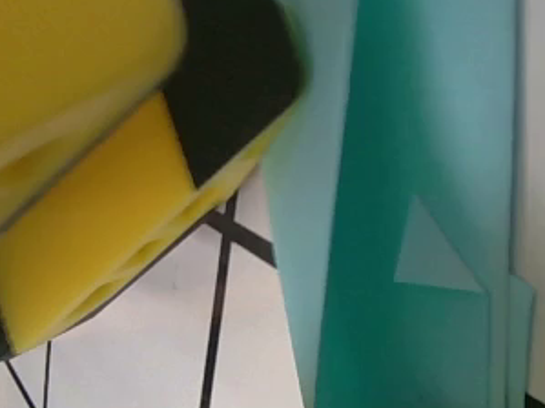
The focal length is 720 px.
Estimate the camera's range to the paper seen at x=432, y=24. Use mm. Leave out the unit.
91
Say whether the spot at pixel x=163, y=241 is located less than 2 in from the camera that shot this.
No
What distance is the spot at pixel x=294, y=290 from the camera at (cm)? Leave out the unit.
11.9
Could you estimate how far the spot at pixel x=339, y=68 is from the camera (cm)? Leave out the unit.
10.5
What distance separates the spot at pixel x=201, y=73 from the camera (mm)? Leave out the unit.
98
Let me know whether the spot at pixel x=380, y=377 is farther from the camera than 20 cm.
No
